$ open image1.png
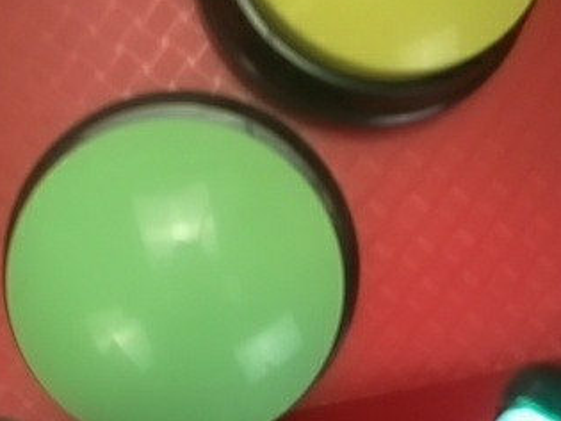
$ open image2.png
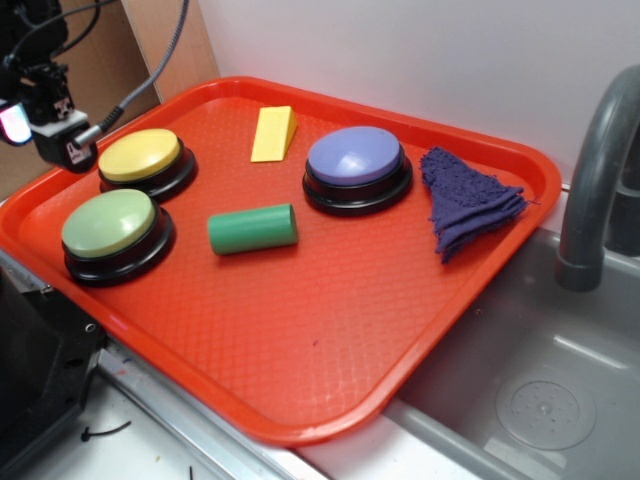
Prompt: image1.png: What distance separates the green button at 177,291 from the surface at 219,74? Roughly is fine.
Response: Approximately 6 cm.

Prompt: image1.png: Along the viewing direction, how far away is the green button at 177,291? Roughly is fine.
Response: Approximately 12 cm.

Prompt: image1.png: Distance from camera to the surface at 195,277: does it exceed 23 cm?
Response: No.

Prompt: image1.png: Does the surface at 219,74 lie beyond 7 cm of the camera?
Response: Yes.

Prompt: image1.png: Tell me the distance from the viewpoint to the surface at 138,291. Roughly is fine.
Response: Approximately 12 cm.

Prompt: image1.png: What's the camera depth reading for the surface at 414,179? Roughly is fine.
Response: Approximately 16 cm.

